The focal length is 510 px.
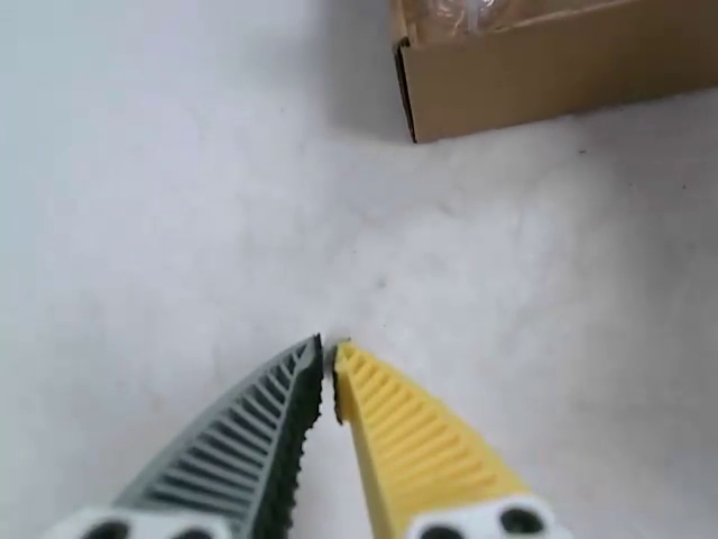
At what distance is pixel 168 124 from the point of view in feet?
0.82

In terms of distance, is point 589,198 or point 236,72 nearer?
point 589,198

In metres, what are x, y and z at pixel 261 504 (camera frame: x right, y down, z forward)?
(-0.016, 0.038, 0.083)

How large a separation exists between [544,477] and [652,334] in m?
0.06

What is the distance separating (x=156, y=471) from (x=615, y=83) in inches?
7.28

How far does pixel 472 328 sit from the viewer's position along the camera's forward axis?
174 mm

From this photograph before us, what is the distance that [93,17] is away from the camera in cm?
30.3

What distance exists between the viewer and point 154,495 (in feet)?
0.27

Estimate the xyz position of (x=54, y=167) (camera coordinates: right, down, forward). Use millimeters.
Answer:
(-153, -52, 255)

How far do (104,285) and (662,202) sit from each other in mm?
220

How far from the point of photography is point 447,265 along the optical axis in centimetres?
18.7

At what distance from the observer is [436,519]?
0.247ft

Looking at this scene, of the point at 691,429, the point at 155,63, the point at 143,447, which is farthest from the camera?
the point at 155,63

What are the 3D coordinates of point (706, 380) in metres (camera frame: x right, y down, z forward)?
(0.104, 0.033, 0.153)

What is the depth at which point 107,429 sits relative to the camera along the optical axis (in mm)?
186

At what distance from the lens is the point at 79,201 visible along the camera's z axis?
0.790ft

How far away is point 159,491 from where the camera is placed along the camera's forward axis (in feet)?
0.27

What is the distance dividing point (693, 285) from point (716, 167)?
48 millimetres

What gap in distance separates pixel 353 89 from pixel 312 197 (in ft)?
0.20

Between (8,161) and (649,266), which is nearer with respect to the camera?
(649,266)

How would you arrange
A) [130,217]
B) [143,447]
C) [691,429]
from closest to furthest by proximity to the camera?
[691,429], [143,447], [130,217]

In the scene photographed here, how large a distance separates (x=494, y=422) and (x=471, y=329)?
31mm

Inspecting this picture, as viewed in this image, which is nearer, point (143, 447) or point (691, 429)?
point (691, 429)
